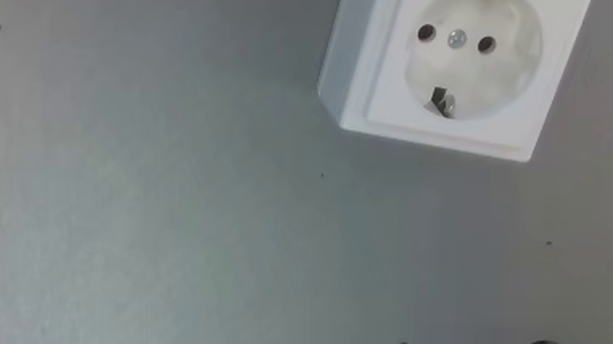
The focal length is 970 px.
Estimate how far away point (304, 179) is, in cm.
35.8
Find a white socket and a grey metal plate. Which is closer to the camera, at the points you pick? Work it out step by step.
White socket: pixel (462, 10), depth ≈ 29.5 cm
Grey metal plate: pixel (12, 171), depth ≈ 35.6 cm
Depths: 29.5 < 35.6
Closer to the camera: white socket
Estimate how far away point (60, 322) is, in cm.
38.6
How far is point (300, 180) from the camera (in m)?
0.359
